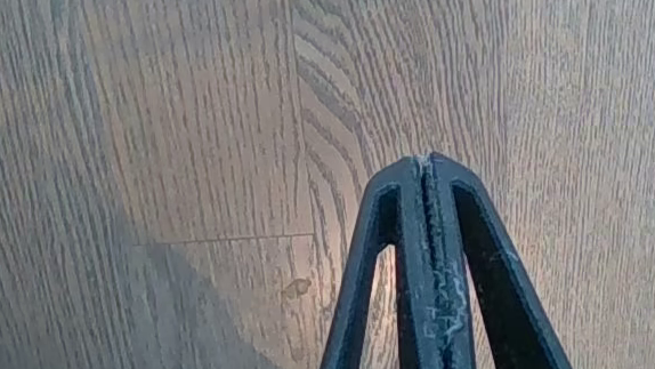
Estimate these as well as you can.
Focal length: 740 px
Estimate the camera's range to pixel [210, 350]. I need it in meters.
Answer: Estimated at 0.524 m.
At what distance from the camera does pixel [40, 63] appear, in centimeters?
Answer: It's roughly 45.5 cm from the lens.
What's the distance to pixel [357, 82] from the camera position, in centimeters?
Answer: Approximately 44.6 cm.
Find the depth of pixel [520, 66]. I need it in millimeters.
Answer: Around 435 mm.
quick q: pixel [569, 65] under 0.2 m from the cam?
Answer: No.
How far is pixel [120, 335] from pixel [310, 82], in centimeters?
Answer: It's about 23.0 cm.
